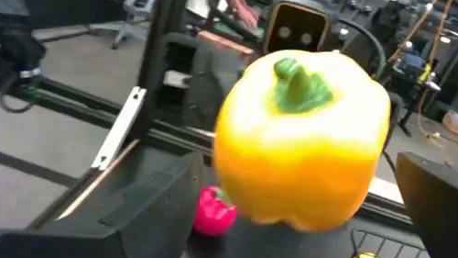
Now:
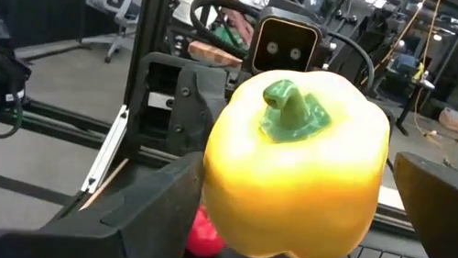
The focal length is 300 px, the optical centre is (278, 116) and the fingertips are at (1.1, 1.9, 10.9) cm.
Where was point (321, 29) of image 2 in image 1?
[332, 15]
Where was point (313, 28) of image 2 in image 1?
[325, 13]
